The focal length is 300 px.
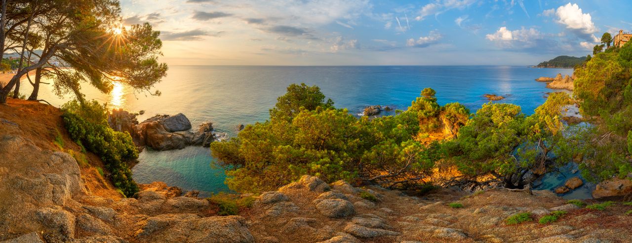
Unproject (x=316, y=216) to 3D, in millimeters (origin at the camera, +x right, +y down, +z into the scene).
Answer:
(30, 3844, 12031)

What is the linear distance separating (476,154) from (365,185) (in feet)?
30.1

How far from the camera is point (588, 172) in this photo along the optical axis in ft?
60.8

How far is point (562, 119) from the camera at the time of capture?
84.7ft

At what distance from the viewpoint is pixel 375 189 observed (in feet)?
65.3

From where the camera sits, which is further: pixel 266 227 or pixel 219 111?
pixel 219 111

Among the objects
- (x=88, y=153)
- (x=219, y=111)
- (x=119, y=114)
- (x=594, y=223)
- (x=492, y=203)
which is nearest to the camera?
(x=594, y=223)

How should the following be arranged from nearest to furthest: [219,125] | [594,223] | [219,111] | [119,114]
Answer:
[594,223] → [119,114] → [219,125] → [219,111]

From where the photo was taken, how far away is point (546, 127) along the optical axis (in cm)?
2281

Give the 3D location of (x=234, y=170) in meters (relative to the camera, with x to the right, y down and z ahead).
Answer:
(-6.25, 3.76, 22.77)

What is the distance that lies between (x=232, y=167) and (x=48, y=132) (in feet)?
81.9

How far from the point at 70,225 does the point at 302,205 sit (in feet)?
26.2

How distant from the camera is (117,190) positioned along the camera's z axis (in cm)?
1548

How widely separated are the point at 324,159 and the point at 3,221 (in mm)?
14018

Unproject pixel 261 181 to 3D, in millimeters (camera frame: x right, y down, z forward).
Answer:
(-3823, 4203, 20844)

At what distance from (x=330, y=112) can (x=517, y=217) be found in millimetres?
12185

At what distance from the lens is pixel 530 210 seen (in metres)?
12.2

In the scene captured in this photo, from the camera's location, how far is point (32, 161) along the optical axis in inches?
420

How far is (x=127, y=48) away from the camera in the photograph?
1934 cm

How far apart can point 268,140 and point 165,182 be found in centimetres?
1980

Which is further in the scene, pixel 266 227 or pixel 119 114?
pixel 119 114

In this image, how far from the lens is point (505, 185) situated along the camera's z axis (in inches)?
961

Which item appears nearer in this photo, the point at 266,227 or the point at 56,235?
the point at 56,235
